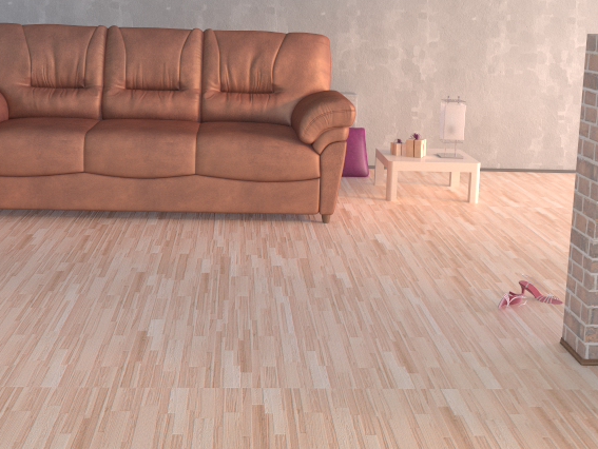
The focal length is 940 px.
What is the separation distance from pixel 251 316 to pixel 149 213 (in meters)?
1.73

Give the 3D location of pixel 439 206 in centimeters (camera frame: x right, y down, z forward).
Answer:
(81, -11, 542)

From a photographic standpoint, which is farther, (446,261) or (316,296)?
(446,261)

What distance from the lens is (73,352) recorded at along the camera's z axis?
302 cm

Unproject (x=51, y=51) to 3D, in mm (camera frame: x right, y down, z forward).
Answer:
(-1415, -989, 5284)

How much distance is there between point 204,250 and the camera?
4.29 m

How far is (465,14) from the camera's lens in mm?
6388

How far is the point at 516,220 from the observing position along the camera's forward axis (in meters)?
5.10

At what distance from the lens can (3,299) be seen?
11.5ft

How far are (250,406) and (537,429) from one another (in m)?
0.79

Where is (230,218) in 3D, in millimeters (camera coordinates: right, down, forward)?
(-360, -32, 4921)

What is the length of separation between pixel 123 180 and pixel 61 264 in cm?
86

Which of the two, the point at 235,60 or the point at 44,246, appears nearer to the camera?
the point at 44,246

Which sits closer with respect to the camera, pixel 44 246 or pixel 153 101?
pixel 44 246

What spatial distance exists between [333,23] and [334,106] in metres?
1.80

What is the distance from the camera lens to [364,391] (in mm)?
2795

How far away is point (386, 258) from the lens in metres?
4.25

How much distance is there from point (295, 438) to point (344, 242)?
2.09 metres

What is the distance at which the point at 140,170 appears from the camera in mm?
4718

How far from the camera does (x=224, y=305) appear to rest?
3531mm

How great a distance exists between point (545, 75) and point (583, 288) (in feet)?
12.4

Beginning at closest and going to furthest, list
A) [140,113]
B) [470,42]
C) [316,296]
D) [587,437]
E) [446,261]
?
1. [587,437]
2. [316,296]
3. [446,261]
4. [140,113]
5. [470,42]

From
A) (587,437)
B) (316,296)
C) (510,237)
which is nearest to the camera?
(587,437)
